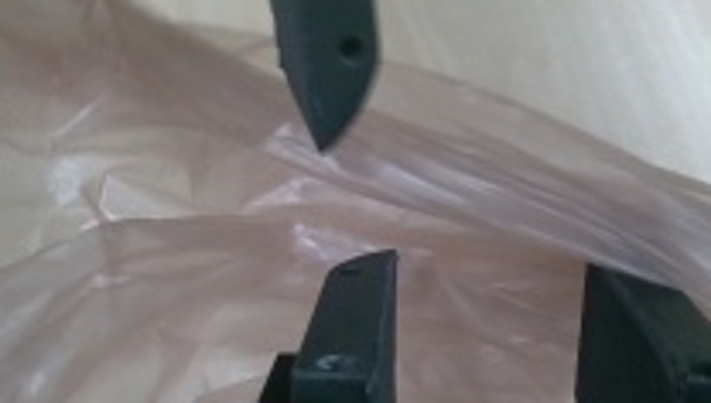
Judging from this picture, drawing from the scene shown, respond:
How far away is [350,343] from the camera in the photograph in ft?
0.26

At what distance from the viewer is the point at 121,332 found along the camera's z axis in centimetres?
23.7

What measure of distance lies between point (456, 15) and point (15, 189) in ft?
0.54

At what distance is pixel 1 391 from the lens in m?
0.24

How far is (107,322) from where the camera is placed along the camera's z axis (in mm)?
238

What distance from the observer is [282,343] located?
227 millimetres

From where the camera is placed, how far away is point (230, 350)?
0.759 feet

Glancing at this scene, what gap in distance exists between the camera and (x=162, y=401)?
233 mm

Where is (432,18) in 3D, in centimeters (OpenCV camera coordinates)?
(2.8, -6.5, 27.1)

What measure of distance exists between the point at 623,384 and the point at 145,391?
0.18 meters

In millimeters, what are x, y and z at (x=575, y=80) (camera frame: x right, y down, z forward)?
(77, -42, 258)

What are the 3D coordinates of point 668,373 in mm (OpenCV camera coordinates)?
(31, 17, 71)

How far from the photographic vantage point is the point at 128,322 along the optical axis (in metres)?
0.24

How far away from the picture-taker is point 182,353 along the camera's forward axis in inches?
9.22

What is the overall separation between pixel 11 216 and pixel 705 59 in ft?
0.80
